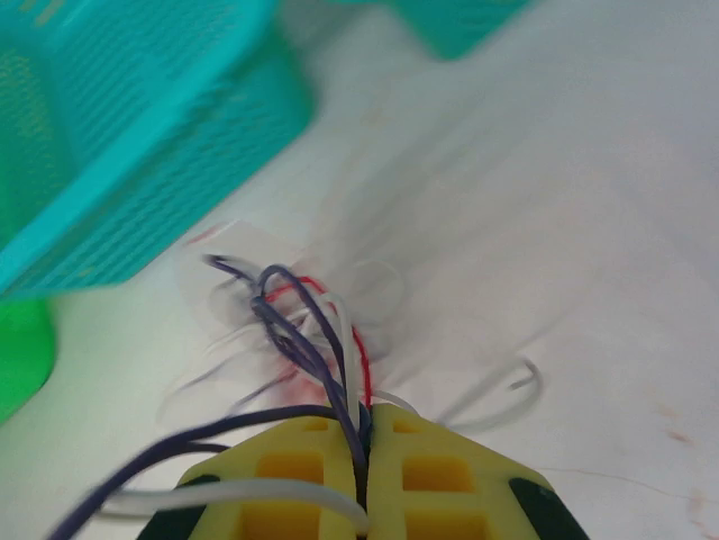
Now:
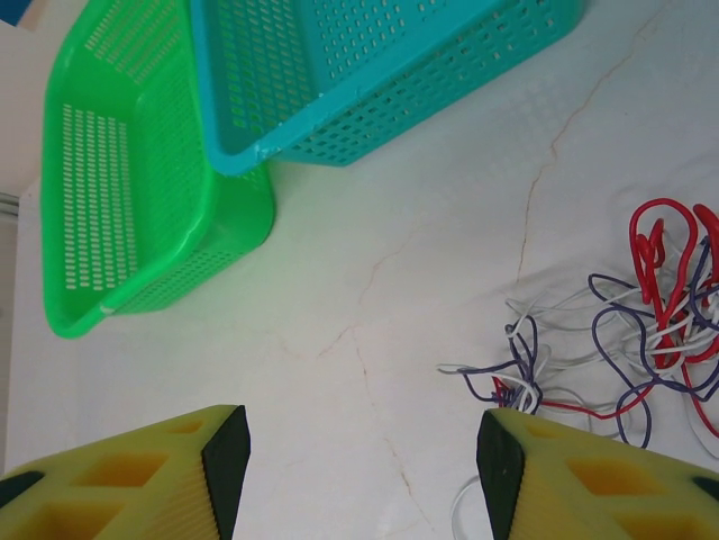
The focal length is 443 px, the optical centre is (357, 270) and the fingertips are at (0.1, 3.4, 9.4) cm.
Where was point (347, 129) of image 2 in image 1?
[94, 253]
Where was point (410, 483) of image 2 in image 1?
out of view
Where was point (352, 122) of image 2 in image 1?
[94, 245]
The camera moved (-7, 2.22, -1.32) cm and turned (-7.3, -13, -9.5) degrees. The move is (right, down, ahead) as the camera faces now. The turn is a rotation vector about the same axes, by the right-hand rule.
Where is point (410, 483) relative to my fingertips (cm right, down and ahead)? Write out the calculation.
Match in image 1: out of view, so can't triangulate
Depth ≈ 28.1 cm
Right of the camera = (x − centre x) × depth / focal length = (410 − 357) × 28.1 / 443 = 3.4 cm
Down from the camera = (y − centre y) × depth / focal length = (483 − 270) × 28.1 / 443 = 13.5 cm
From the fingertips = (right, down, depth) − fingertips = (3.4, 13.5, 28.1) − (0.1, 3.4, 9.4) = (3.3, 10.1, 18.7) cm
Between the fingers? no
